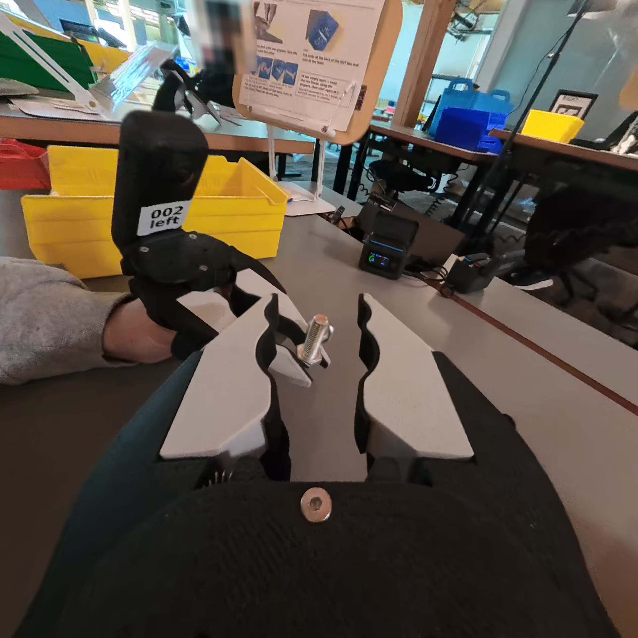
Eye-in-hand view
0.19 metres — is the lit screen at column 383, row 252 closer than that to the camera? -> no
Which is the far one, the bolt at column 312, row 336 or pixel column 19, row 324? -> pixel column 19, row 324
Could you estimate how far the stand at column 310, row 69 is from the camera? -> 0.530 metres
